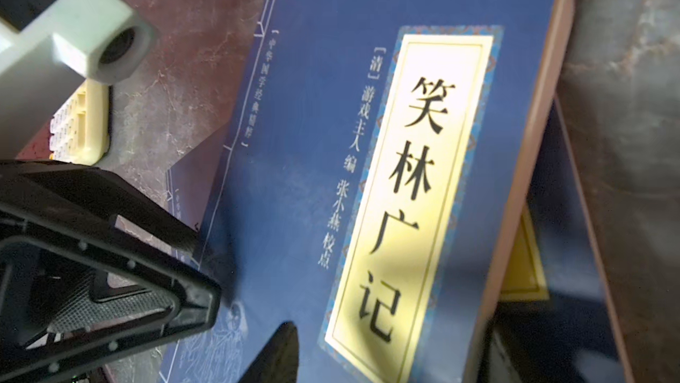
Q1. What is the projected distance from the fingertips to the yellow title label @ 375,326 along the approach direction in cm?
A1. 0.6

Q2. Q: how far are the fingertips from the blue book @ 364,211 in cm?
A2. 3.5

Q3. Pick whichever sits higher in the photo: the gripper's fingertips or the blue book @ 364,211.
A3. the blue book @ 364,211

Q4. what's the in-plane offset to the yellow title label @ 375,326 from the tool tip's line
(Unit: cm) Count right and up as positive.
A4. -0.3, 0.0

